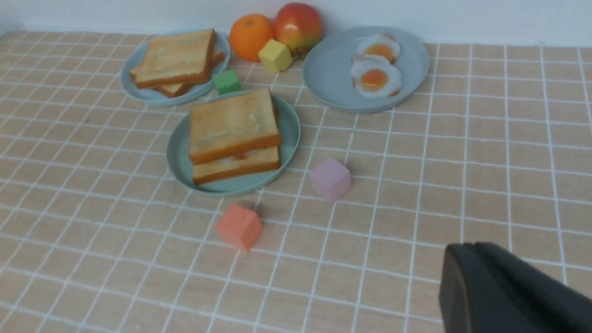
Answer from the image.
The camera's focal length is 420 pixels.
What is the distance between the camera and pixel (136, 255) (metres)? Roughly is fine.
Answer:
0.51
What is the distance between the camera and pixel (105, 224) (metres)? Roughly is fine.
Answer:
0.55
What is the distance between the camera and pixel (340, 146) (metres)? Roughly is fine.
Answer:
0.56
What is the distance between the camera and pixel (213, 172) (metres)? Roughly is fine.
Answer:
0.54
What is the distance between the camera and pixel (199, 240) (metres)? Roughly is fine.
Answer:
0.51
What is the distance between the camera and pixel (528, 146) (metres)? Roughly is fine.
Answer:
0.51
